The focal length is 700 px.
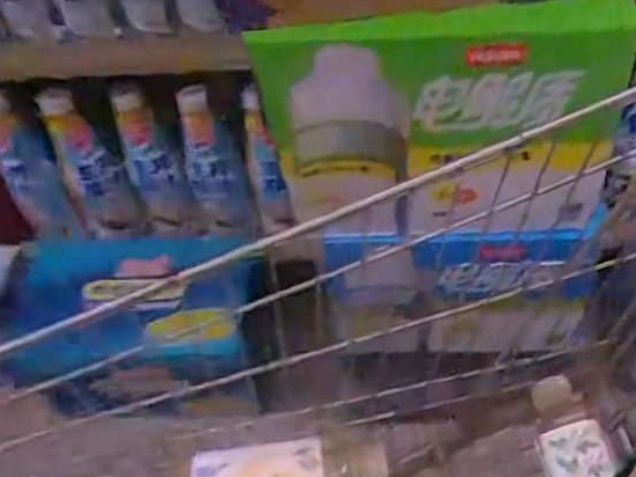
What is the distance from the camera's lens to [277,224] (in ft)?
3.901

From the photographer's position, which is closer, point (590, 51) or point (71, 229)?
point (590, 51)

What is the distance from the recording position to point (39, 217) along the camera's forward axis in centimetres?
118.3

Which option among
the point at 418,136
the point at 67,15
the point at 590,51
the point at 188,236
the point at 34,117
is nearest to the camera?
the point at 590,51

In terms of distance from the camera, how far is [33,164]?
3.559ft

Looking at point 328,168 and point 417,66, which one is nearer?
point 417,66

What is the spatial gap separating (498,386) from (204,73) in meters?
0.557

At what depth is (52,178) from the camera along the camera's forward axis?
111.2cm

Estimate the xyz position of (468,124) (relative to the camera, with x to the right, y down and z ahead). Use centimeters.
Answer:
(13.8, -10.4, 63.9)

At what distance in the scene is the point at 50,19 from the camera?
91.4 cm

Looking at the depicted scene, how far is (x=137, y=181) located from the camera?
1105 mm

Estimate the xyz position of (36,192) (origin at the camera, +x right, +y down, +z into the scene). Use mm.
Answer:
(-409, -64, 1137)

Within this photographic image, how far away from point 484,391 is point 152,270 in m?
0.602

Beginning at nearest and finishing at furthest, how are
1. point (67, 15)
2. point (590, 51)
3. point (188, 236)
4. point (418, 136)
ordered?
point (590, 51) → point (418, 136) → point (67, 15) → point (188, 236)

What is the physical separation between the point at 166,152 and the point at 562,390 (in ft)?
2.167

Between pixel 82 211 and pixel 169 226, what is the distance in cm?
12.8

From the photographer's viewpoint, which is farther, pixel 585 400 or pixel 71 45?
pixel 71 45

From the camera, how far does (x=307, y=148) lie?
67.3cm

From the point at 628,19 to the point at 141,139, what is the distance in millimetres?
690

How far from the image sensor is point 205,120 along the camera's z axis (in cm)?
102.6

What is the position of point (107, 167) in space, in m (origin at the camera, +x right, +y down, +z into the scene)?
(-0.294, -0.099, 1.082)

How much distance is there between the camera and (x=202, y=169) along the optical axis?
1.094 m

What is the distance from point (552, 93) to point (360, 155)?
0.609 feet
